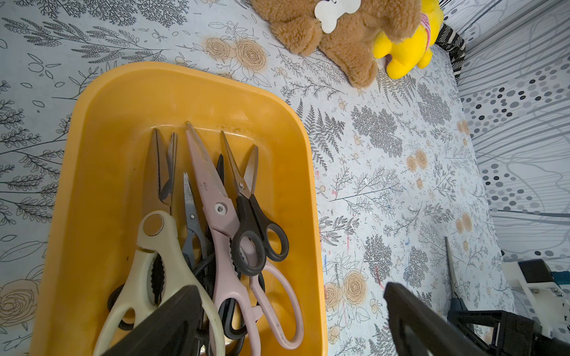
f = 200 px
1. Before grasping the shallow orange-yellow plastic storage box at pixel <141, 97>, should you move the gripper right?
No
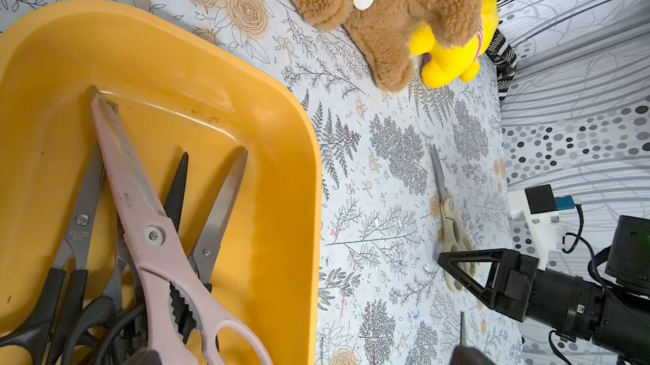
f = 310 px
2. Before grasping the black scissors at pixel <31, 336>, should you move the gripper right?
No
